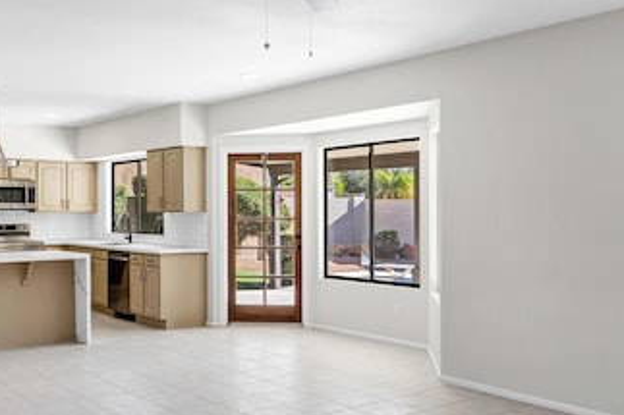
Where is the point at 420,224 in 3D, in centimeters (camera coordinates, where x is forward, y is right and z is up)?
(710, 103, -17)

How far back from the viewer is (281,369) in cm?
597

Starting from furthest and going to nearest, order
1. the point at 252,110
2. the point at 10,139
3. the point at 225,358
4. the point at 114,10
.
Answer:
the point at 10,139 → the point at 252,110 → the point at 225,358 → the point at 114,10

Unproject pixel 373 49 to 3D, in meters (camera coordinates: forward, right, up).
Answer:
(5.58, 0.46, 1.19)

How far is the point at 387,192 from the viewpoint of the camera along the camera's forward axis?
24.4ft

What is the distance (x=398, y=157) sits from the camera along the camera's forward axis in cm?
731

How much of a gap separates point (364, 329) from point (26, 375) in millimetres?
3382

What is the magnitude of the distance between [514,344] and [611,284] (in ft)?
2.78

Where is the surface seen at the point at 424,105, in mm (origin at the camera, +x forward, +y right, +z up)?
(5964, 893, 820)

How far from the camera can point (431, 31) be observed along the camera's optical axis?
508 centimetres

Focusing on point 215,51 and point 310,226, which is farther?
point 310,226

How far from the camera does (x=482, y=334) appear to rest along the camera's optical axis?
5377mm

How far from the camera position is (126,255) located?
28.8 feet

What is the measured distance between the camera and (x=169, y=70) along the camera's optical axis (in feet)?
20.8

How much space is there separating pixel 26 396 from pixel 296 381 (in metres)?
1.97

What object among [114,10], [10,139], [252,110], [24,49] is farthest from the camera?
[10,139]

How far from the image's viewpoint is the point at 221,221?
837 centimetres

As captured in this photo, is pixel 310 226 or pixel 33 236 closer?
pixel 310 226

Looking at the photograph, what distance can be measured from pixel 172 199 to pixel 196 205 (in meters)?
0.30

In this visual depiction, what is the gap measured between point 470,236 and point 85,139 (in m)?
6.66

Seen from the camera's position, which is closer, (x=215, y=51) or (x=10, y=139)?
(x=215, y=51)

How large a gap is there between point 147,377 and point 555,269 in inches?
123

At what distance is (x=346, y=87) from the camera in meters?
6.56
